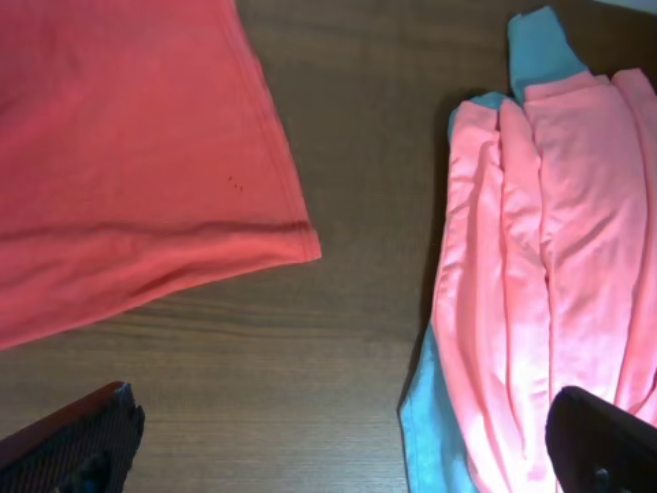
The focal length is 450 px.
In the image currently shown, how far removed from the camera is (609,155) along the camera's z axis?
444mm

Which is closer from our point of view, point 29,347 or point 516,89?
point 29,347

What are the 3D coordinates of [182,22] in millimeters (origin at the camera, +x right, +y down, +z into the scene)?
(-140, -216, 430)

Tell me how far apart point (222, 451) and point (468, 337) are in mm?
233

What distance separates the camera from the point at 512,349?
0.394 meters

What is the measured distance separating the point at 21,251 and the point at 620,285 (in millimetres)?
532

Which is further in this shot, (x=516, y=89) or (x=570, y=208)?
(x=516, y=89)

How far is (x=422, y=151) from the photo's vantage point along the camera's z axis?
1.506 feet

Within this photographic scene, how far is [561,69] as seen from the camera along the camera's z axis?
0.505 meters

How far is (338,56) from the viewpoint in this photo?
18.04 inches

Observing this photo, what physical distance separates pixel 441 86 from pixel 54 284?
417mm

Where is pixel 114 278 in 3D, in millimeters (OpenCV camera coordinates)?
(-179, 27, 377)

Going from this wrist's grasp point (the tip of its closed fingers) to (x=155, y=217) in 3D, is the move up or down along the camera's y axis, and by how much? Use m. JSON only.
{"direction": "up", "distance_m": 0.060}

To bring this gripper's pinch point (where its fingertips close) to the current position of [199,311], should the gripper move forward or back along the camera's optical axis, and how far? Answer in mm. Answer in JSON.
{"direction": "forward", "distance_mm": 291}

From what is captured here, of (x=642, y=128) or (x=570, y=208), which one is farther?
(x=642, y=128)

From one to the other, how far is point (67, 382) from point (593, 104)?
57.0 centimetres

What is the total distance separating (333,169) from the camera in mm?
435

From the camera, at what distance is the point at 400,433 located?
403mm

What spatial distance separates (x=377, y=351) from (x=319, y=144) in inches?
8.11

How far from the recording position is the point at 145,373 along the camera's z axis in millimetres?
369

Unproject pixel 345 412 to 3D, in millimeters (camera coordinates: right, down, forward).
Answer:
(16, 149, 396)

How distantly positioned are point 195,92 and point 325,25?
155mm

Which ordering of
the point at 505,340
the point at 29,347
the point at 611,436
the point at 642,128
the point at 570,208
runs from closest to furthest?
1. the point at 611,436
2. the point at 29,347
3. the point at 505,340
4. the point at 570,208
5. the point at 642,128

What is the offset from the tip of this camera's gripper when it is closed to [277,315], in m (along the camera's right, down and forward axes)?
(-0.048, 0.027, 0.304)

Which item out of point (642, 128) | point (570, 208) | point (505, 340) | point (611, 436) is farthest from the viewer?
point (642, 128)

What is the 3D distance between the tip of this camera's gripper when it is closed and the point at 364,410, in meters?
0.327

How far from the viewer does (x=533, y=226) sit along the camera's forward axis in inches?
16.65
